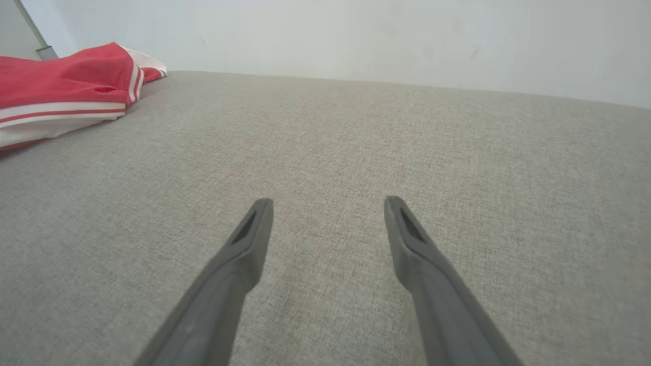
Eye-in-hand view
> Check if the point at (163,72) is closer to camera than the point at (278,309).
No
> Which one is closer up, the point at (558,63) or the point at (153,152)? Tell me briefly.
The point at (153,152) is closer to the camera.
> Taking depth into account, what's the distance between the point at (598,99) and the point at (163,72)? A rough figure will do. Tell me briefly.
I'd say 62 cm.
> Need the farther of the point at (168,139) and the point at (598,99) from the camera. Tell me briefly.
The point at (598,99), by depth.
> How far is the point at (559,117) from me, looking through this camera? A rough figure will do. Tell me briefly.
Close to 21 cm.
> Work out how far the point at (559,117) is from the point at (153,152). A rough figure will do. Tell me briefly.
Estimated: 33 cm.
